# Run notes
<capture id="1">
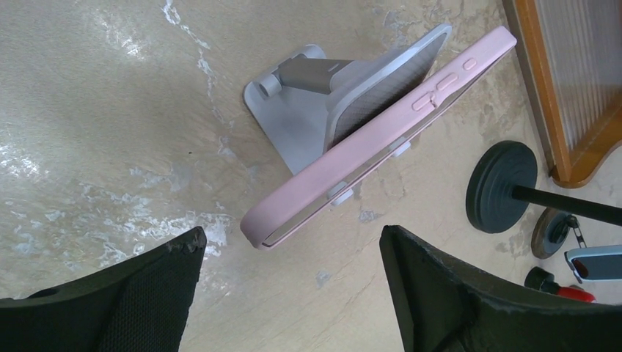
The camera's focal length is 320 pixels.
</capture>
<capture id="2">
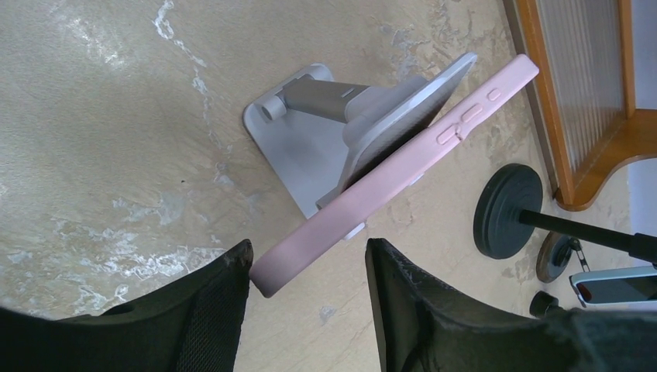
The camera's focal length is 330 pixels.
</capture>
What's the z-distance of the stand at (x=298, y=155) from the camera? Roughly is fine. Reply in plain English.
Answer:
Approximately 218mm.
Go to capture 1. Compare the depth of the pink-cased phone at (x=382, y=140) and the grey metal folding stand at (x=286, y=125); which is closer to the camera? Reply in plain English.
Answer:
It looks like the pink-cased phone is nearer.
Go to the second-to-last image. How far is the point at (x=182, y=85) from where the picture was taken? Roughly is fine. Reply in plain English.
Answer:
The depth is 191mm.
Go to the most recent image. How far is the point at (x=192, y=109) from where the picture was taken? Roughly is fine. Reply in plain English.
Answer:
I'd say 185mm.
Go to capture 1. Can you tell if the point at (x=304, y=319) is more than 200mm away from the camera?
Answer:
yes
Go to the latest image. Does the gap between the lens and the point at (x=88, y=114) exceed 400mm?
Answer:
no
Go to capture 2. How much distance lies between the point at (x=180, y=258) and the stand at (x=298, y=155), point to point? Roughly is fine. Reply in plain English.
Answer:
roughly 97mm
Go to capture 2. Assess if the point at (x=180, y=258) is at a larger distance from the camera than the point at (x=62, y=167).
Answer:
yes
